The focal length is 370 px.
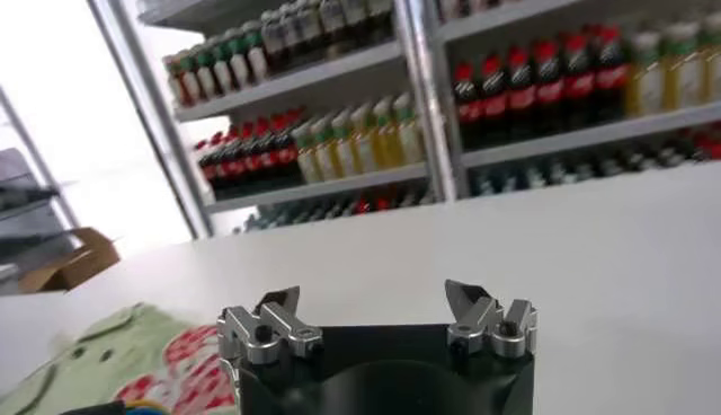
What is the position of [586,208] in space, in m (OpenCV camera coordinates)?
(0.280, -0.005, 0.469)

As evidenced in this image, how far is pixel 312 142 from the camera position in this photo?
49.57 inches

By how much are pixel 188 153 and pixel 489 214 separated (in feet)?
6.78

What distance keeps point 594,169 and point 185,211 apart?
4.539 ft

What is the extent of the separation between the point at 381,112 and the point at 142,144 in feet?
6.01

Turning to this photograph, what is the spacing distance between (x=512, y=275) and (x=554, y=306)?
0.06 m

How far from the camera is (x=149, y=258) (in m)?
0.79

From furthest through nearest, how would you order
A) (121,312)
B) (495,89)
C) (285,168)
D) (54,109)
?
(54,109) > (285,168) > (495,89) > (121,312)

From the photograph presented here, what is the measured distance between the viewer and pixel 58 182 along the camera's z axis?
8.652 feet

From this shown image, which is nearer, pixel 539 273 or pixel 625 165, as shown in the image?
pixel 539 273

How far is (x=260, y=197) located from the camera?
1.35 metres

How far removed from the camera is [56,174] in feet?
8.57

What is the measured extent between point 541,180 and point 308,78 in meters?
0.76

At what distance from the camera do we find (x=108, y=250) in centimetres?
254.1

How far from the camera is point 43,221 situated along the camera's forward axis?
268.7cm

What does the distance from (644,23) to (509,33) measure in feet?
1.23

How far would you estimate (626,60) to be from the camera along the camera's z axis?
3.083 feet

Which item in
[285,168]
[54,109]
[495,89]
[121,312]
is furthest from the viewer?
[54,109]

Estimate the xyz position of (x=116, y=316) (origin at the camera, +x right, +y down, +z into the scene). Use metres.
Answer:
(-0.358, 0.150, 0.534)

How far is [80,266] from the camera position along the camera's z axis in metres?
2.49

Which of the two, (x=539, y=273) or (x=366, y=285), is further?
(x=366, y=285)

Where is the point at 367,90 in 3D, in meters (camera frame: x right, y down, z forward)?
(0.012, -0.460, 1.420)

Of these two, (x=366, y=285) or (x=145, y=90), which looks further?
(x=145, y=90)
